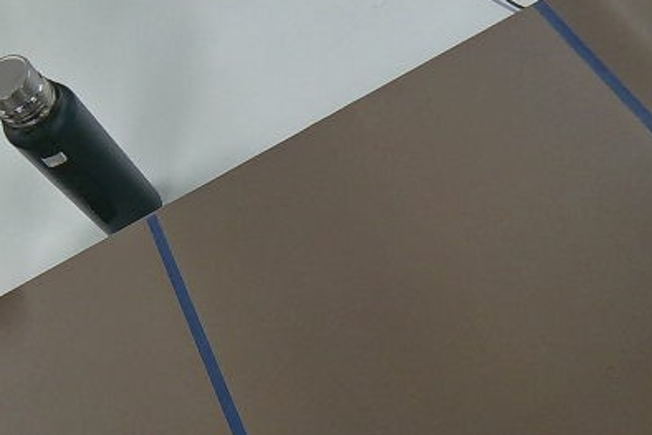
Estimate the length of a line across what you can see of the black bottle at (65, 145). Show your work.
Actual span ~ 6.5 cm
Edges: (41, 170), (93, 118)
Span in the image = sqrt((93 - 41)**2 + (170 - 118)**2) = 74 px
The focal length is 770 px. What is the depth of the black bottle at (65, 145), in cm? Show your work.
Depth = focal length * actual span / span in the image = 770 * 6.5 / 74 = 67.6 cm
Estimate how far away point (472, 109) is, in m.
0.660
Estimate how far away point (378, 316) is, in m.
0.597
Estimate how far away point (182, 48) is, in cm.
92.1
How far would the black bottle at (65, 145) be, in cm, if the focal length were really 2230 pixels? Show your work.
Depth = focal length * actual span / span in the image = 2230 * 6.5 / 74 = 195.9 cm
